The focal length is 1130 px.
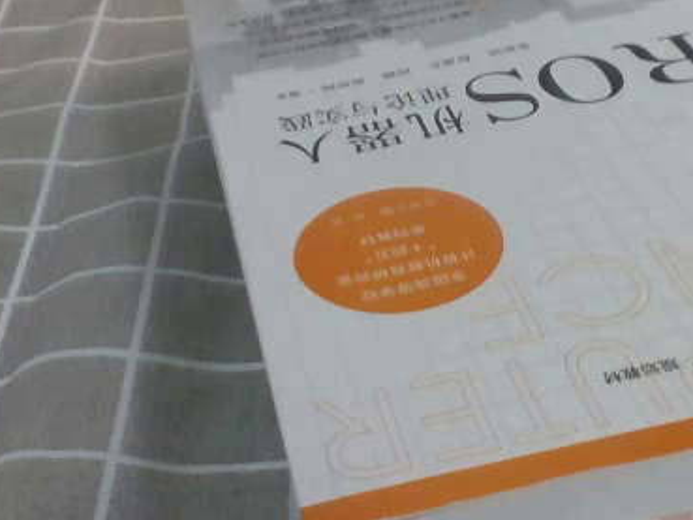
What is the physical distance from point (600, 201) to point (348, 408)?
89 mm

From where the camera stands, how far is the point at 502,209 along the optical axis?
284 mm

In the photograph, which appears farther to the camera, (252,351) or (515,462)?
(252,351)

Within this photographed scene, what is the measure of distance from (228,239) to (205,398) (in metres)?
0.074

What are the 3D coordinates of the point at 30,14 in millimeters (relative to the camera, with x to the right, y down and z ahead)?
(-144, -112, 531)

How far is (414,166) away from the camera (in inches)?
11.94

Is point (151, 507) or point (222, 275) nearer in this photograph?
point (151, 507)

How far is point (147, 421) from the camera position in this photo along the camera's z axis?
0.311 meters

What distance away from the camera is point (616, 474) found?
22.1cm

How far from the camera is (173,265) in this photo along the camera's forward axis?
1.199ft

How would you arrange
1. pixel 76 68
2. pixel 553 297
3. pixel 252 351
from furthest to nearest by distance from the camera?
pixel 76 68 > pixel 252 351 > pixel 553 297

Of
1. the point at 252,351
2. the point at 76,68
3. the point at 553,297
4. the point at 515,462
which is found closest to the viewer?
the point at 515,462

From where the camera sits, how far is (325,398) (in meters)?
0.240

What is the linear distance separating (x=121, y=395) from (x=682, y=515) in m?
0.160

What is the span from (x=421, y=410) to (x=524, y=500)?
0.094 ft

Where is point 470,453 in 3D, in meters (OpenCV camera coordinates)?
(0.025, 0.038, 0.224)

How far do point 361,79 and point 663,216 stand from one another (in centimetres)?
10.7

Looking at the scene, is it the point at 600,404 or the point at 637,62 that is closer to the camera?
the point at 600,404

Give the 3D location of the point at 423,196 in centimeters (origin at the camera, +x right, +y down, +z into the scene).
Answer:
(2.0, -1.6, 29.2)

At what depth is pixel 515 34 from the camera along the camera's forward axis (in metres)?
0.352

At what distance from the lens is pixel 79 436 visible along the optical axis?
0.309 meters

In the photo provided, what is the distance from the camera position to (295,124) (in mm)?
327

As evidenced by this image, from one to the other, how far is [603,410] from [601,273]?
1.67 inches
